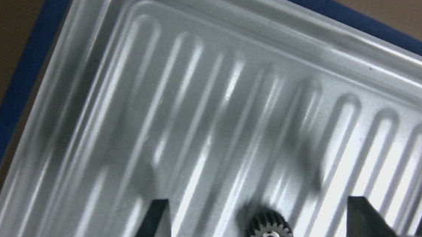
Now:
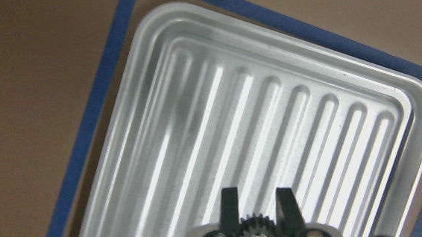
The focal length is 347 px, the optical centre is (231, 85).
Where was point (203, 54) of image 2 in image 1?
[177, 25]
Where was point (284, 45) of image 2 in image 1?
[290, 21]
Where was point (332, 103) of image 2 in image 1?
[351, 107]
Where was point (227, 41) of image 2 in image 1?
[212, 9]
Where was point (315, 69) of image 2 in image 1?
[331, 58]
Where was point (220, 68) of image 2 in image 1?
[199, 47]
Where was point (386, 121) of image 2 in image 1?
out of view
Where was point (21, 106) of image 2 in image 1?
out of view
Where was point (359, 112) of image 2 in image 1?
[389, 122]
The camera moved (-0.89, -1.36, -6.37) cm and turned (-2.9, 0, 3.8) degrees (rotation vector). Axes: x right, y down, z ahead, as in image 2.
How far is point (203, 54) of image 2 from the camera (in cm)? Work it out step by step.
Same point in image 1: (177, 25)
Lens distortion: small
Without the rotation = (177, 25) rotated by (2.9, 0, -3.8) degrees = (172, 11)
Disparity in y = 11 - 54 = -43 px
Pixels from centre = 11 - 85 = -74 px
Depth = (focal length * move down - pixels from centre * move ahead) / disparity = (347 * (-1.36) - (-74) * (-6.37)) / (-43) = (-471.92 - 471.38) / (-43) = -943.3 / (-43) = 21.9 cm
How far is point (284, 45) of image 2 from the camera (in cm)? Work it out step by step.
Same point in image 1: (290, 21)
Lens distortion: small
Without the rotation = (290, 21) rotated by (2.9, 0, -3.8) degrees = (286, -1)
Disparity in y = -1 - 45 = -46 px
Pixels from centre = -1 - 85 = -86 px
Depth = (focal length * move down - pixels from centre * move ahead) / disparity = (347 * (-1.36) - (-86) * (-6.37)) / (-46) = (-471.92 - 547.82) / (-46) = -1019.74 / (-46) = 22.2 cm
